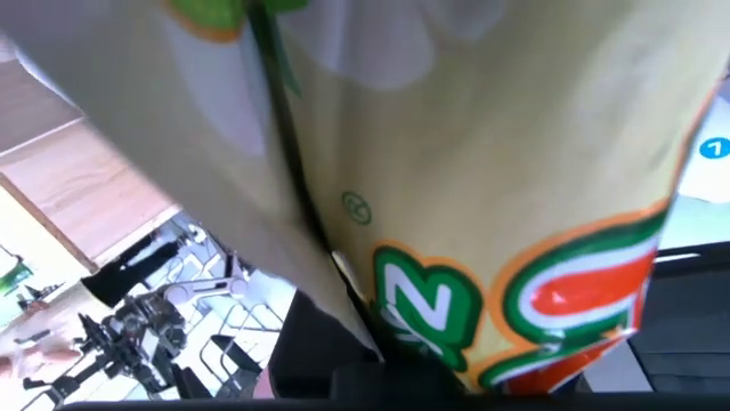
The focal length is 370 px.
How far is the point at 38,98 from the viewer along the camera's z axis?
2.322ft

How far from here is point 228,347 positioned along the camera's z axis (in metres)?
2.860

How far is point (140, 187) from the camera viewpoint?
32.57 inches

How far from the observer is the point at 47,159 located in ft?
2.362

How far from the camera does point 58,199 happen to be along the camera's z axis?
0.726m

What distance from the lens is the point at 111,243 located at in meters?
0.778

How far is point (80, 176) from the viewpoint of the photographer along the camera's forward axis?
754mm
